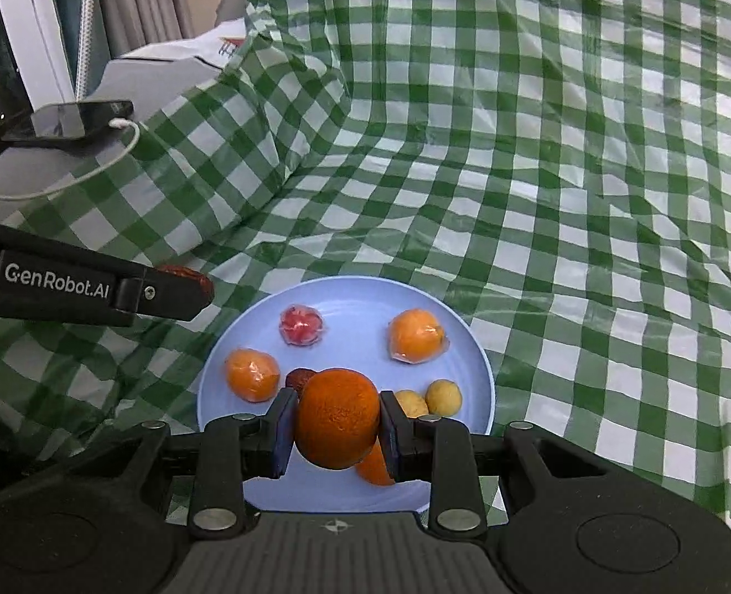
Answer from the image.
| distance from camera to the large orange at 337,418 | 11.9cm. |
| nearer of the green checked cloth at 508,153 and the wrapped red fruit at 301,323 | The wrapped red fruit. |
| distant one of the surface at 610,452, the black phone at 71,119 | The black phone at 71,119. |
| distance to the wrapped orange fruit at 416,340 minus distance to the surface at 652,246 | -8.3cm. |
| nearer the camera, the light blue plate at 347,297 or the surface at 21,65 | The light blue plate at 347,297. |
